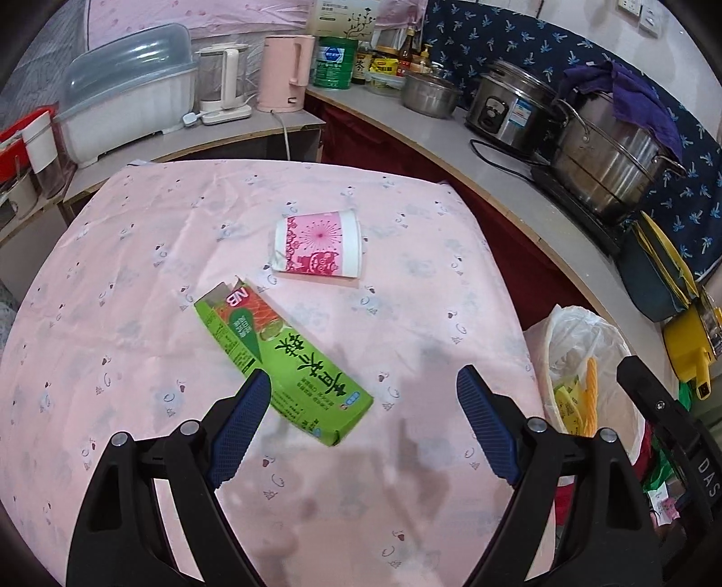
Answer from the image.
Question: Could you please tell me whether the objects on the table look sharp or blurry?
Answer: The objects on the table look fairly sharp and in focus.

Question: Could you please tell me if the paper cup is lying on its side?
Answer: Yes, it is.

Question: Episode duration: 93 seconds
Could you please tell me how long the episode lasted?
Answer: The episode lasted 93 seconds.

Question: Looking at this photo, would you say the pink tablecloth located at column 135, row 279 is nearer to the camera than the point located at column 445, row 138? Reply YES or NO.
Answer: YES.

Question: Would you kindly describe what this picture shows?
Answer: A black two-fingered gripper is above a pink patterned tablecloth with a green carton and a paper cup lying on it, with kitchen counters holding pots and appliances around the table.

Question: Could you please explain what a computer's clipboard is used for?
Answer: A clipboard temporarily holds copied or cut data so that it can be pasted elsewhere.

